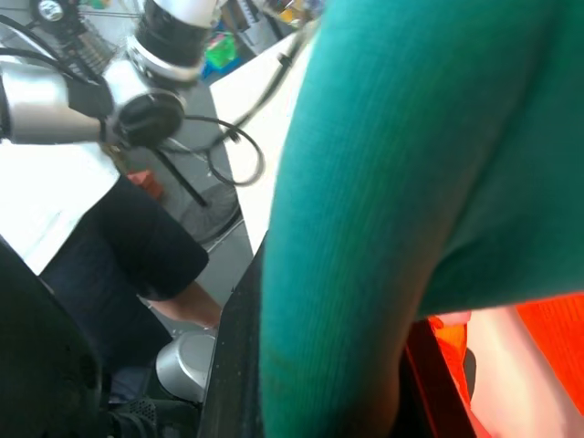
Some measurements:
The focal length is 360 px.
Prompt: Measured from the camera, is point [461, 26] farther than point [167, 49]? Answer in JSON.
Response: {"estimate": false}

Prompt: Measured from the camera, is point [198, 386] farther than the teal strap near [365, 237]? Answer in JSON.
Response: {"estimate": true}

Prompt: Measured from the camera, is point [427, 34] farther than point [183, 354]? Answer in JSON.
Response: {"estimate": false}

